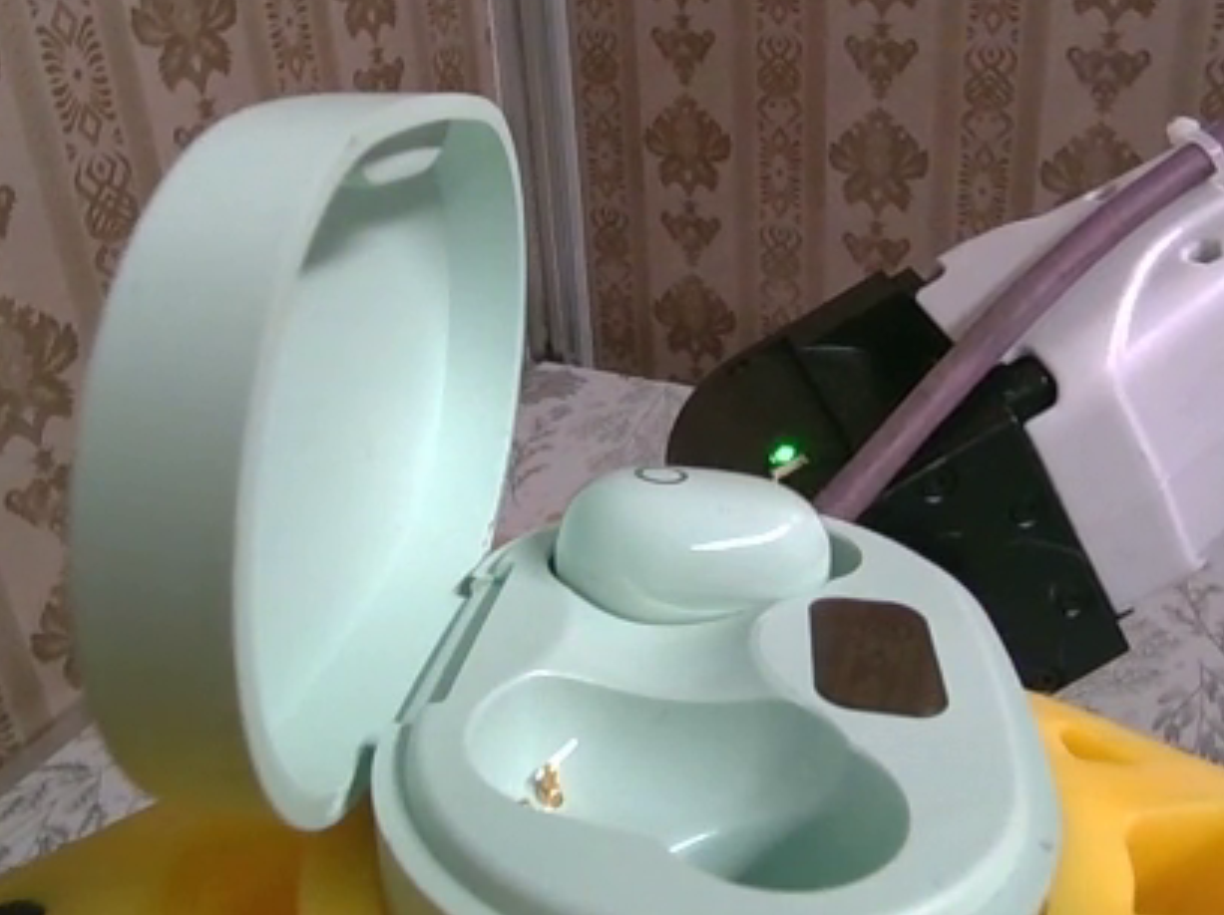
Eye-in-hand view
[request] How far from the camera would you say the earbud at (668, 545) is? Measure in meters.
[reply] 0.081 m.
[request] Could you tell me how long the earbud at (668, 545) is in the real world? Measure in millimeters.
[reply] 20 mm.
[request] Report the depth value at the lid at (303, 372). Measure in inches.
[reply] 2.9 in.
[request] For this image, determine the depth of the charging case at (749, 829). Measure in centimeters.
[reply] 6.6 cm.
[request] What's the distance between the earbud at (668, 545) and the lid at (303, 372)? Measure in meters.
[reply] 0.027 m.
